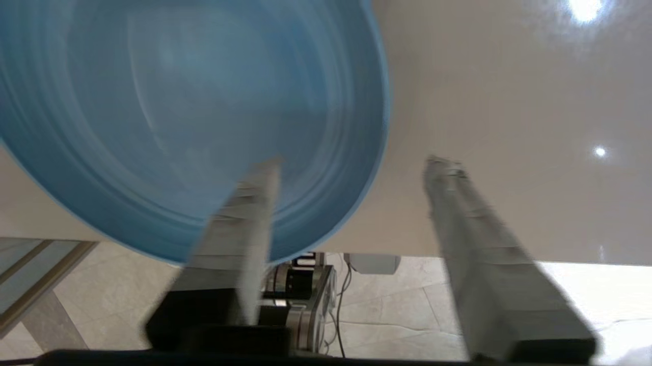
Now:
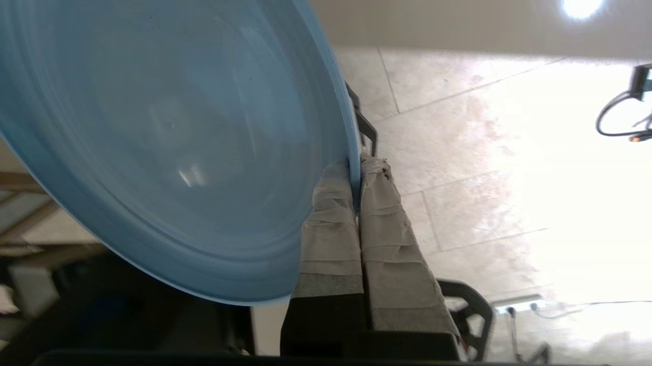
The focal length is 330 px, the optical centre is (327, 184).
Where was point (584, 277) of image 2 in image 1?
[611, 300]
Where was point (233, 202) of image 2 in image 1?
out of view
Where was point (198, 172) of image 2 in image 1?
out of view
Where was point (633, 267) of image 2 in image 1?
out of view
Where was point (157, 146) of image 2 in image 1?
out of view
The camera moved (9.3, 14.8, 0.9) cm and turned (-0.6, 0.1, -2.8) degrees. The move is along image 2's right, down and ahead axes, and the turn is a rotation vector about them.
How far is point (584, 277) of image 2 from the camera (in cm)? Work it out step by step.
Match in image 1: (611, 300)
Lens distortion: small
Corrected for the turn = (611, 300) rotated by (0.6, -0.1, 2.8) degrees = (603, 310)
Disparity in y = 310 - 277 = 33 px
Pixels from centre = 310 - 184 = 126 px
Depth = (focal length * move down - pixels from centre * move ahead) / disparity = (330 * 14.8 - 126 * 0.9) / 33 = (4884 - 113.4) / 33 = 4770.6 / 33 = 144.6 cm
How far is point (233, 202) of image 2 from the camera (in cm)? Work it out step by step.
Match in image 1: out of view, so can't triangulate
Depth: about 19.1 cm
